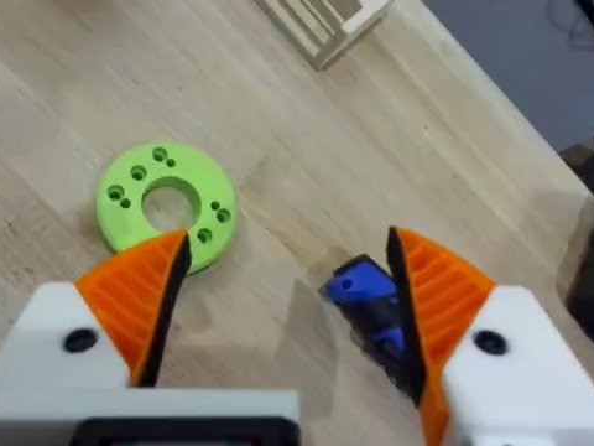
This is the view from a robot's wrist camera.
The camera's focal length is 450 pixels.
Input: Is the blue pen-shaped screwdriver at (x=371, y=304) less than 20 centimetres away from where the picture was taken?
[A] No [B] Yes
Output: [A] No
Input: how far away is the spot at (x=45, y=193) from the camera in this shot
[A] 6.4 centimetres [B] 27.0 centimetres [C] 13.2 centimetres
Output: [B] 27.0 centimetres
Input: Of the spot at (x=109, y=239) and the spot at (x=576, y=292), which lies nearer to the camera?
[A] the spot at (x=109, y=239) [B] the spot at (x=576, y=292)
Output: [A] the spot at (x=109, y=239)
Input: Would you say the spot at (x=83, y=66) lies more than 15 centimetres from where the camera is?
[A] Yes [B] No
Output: [A] Yes
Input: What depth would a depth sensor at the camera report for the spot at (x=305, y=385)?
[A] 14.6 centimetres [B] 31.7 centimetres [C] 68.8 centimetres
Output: [B] 31.7 centimetres
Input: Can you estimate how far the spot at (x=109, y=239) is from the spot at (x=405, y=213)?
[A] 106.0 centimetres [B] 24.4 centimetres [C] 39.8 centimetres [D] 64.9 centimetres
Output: [B] 24.4 centimetres
